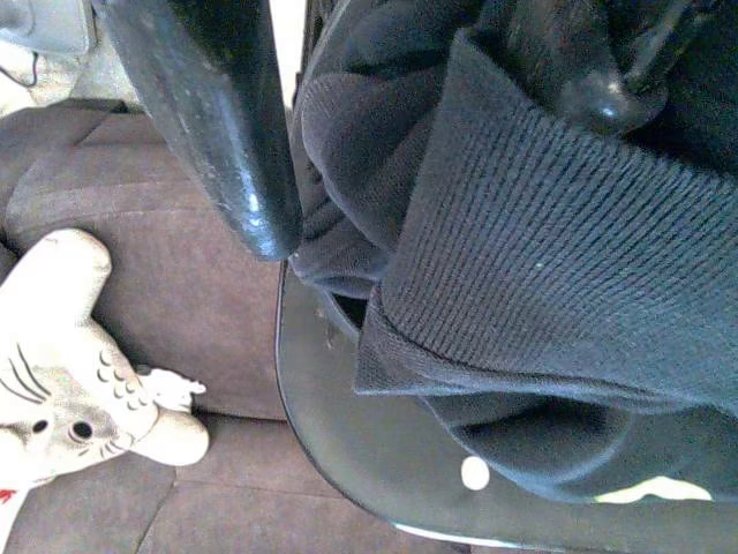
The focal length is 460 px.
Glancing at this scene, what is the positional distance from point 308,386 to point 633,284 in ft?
0.86

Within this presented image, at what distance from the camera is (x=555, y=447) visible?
0.11 m

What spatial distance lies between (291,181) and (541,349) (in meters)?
0.05

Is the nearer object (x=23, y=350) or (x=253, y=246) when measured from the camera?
(x=253, y=246)

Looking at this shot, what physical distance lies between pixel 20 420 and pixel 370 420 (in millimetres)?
521

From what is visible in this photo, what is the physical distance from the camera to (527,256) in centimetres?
6.2

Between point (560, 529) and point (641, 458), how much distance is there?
0.721ft

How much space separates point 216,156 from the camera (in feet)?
0.22

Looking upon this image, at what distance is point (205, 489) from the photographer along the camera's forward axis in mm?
801

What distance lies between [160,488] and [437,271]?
0.91 meters

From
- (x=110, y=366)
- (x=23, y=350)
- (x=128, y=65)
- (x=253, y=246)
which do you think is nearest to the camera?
(x=128, y=65)

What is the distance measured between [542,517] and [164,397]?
642 millimetres

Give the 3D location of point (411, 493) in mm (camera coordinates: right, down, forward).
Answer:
(28, 141, 307)

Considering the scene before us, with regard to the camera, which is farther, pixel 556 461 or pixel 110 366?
pixel 110 366

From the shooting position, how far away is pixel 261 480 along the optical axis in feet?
2.63

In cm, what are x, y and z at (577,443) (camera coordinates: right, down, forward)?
(4.8, 3.8, 10.6)

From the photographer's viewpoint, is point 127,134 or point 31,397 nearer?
point 31,397

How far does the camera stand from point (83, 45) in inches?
28.85

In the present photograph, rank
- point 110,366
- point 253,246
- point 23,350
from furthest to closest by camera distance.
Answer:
point 110,366 → point 23,350 → point 253,246

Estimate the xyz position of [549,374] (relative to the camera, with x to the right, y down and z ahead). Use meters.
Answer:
(0.027, 0.014, 0.068)

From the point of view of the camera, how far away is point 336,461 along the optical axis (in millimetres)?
315

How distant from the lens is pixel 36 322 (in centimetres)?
57.0

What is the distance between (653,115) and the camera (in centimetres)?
6.0
